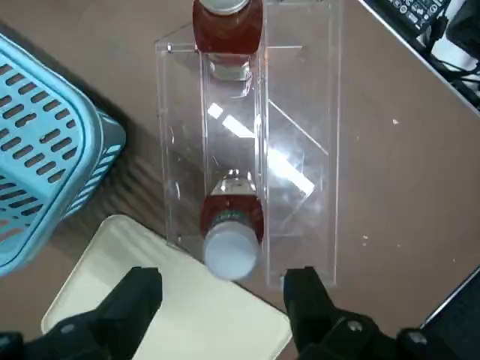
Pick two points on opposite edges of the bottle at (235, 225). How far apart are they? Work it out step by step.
Real size ≈ 5.9 cm
Endpoints: (200, 225), (263, 225)
Apparent size = 263 − 200 = 63 px
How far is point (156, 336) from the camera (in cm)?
50.9
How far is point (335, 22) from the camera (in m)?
0.444
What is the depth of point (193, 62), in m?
0.450
